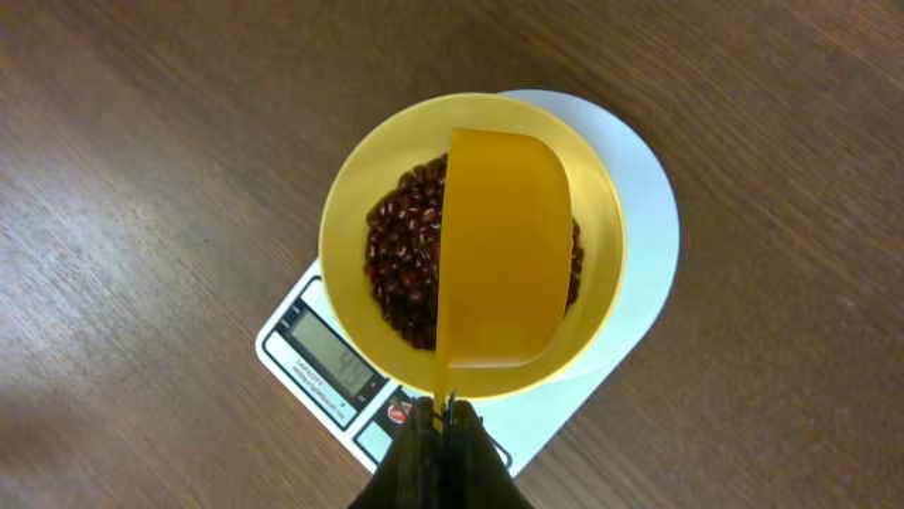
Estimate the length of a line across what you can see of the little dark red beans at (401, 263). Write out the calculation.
True size ≈ 7.2 cm
Endpoints: (398, 329), (407, 173)
Size in pixels = √((407 - 398)² + (329 - 173)²) = 156 px
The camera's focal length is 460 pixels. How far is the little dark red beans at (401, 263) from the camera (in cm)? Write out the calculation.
Depth = focal length · true size / size in pixels = 460 · 7.2 / 156 = 21.2 cm
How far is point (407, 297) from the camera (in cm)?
20.6
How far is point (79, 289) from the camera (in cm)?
29.5
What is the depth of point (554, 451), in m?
0.25
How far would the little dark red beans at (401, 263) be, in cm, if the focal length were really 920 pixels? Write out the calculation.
Depth = focal length · true size / size in pixels = 920 · 7.2 / 156 = 42.5 cm
